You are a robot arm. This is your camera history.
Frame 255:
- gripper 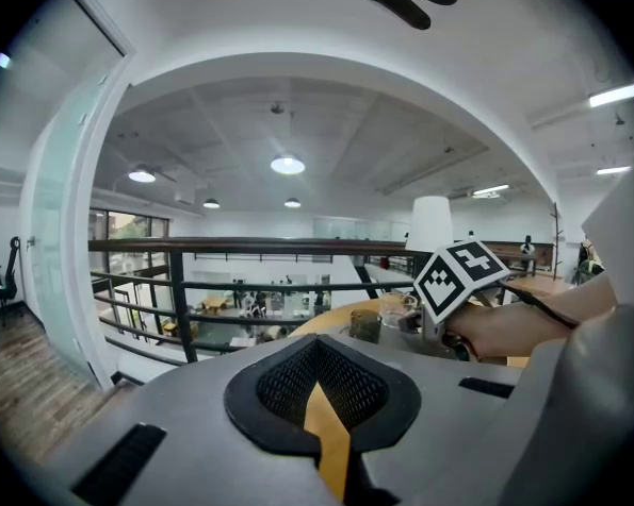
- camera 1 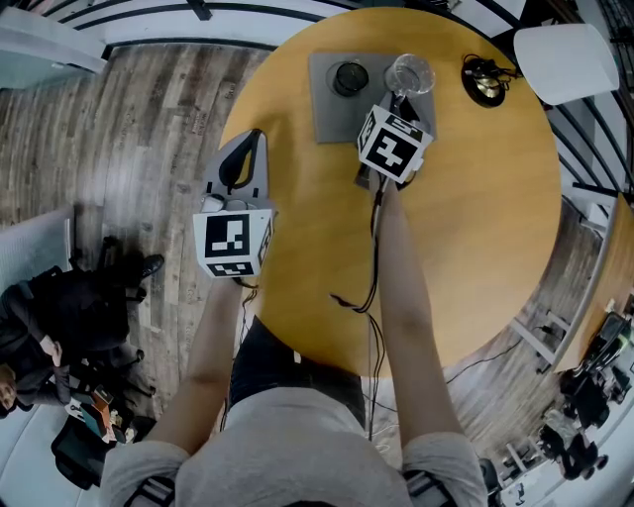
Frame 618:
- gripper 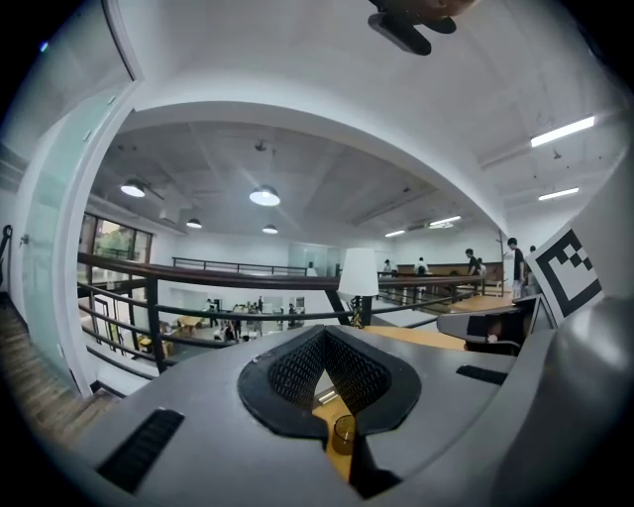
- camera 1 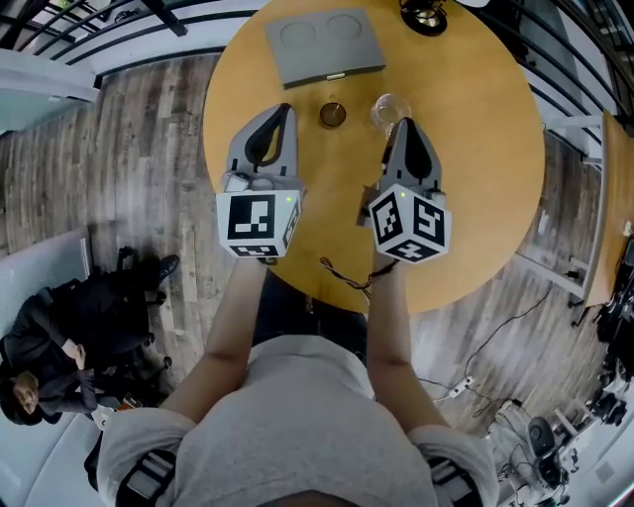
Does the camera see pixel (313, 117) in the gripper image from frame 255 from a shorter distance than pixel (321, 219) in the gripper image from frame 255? yep
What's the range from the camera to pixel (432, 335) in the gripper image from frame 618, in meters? roughly 0.58 metres
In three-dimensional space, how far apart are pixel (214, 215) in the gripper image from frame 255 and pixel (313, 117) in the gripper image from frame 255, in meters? roughly 4.45 metres
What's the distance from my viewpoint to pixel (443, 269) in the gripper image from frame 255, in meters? roughly 0.15 metres
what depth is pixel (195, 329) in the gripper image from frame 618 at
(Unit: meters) roughly 3.99 metres
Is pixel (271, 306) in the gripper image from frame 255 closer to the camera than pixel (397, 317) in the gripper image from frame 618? nope
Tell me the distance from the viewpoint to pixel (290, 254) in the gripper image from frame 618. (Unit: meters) roughly 5.60 metres
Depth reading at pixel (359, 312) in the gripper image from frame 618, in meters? roughly 0.57 metres
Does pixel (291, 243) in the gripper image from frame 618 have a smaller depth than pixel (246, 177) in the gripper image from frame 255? nope
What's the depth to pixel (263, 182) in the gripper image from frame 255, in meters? roughly 4.70 metres
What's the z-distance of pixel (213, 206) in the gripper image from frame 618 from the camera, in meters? roughly 4.38 metres
